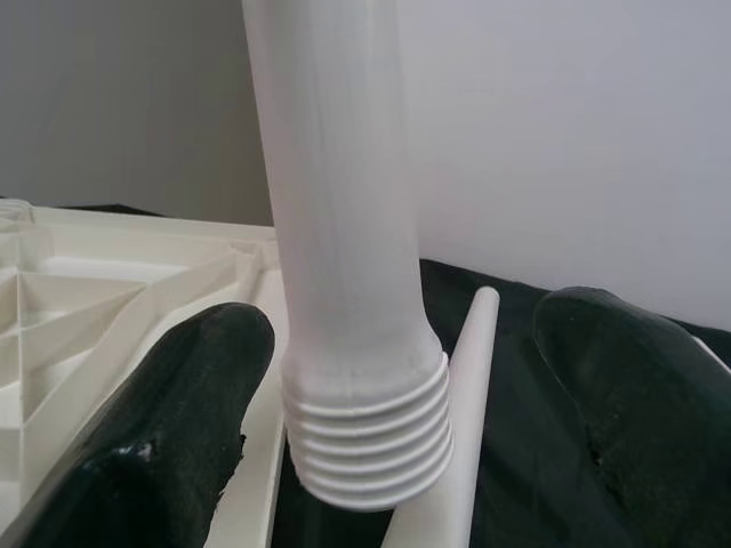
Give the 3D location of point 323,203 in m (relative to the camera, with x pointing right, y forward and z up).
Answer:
(-0.008, 0.092, 0.012)

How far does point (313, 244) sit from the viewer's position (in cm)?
9.4

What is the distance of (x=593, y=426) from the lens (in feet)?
0.261

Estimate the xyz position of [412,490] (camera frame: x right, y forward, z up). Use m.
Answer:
(0.010, 0.100, -0.049)

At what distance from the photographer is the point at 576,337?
0.280ft

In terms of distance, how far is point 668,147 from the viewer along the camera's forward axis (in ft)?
1.540

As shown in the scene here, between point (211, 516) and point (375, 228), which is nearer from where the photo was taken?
point (211, 516)

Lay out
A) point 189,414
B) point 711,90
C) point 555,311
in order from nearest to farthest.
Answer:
point 189,414, point 555,311, point 711,90

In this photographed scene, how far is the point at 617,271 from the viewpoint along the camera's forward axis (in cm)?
51.8

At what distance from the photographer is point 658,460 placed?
65 mm

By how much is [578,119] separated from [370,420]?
485 millimetres

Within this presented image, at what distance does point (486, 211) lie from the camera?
0.545 meters

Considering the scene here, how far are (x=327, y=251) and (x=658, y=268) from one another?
523mm

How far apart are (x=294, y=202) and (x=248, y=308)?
0.075 feet

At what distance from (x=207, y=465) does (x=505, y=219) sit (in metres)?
0.516

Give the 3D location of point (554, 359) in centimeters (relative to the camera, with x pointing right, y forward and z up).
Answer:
(3.8, 9.3, -1.9)

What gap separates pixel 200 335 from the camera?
7.7 centimetres

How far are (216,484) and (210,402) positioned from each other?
12 mm

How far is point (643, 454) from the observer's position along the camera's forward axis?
6.8cm

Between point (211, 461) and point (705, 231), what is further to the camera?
point (705, 231)

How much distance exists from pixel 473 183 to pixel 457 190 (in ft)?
0.065

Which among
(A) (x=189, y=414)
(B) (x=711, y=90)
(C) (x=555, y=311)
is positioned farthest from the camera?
(B) (x=711, y=90)
